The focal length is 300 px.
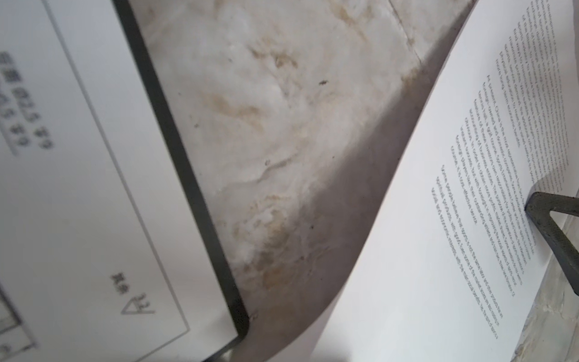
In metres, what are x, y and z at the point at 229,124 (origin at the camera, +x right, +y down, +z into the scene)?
(-0.017, -0.014, 0.091)

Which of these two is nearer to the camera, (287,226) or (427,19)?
(287,226)

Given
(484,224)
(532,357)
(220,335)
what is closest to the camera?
(220,335)

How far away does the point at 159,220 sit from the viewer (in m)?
0.078

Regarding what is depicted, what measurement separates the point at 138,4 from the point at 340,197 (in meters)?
0.078

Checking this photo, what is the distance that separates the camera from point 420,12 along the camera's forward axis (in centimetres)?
13.6

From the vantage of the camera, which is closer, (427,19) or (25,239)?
(25,239)

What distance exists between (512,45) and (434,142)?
3.53 inches

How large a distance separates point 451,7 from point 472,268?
0.125 metres

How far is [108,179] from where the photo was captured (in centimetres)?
7.2

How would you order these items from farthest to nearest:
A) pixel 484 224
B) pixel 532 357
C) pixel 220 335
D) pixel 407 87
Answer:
1. pixel 532 357
2. pixel 484 224
3. pixel 407 87
4. pixel 220 335

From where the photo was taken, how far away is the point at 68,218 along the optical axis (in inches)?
2.68

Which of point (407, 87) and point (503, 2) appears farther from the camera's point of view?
point (503, 2)

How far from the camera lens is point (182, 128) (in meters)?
0.084

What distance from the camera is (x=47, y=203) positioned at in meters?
0.066

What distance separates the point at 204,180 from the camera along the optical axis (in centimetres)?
8.7

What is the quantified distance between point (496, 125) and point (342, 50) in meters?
0.117

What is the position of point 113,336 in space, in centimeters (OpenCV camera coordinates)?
(-4.3, 3.6, 7.2)

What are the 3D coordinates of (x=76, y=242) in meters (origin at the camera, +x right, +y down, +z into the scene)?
(-0.047, 0.013, 0.069)

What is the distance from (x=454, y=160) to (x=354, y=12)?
8.1 cm

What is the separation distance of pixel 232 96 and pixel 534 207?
0.220m

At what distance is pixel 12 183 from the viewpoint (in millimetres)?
63

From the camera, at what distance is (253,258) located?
95 mm
